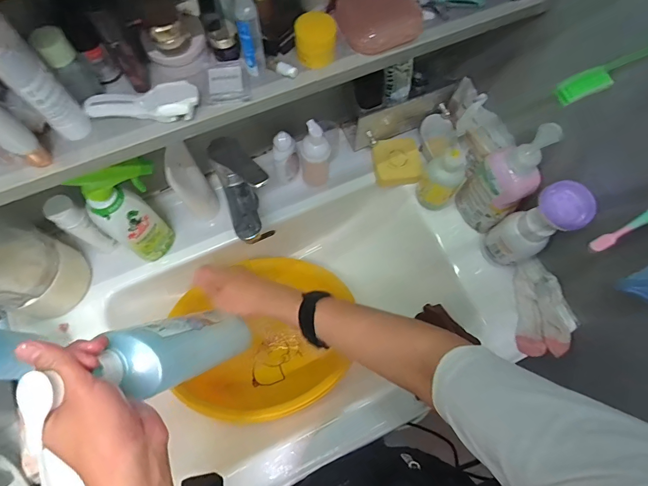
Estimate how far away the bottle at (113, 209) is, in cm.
53.1
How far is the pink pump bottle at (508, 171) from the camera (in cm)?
57.3
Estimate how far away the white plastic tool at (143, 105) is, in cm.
34.9
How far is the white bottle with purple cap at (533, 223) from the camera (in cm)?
56.0
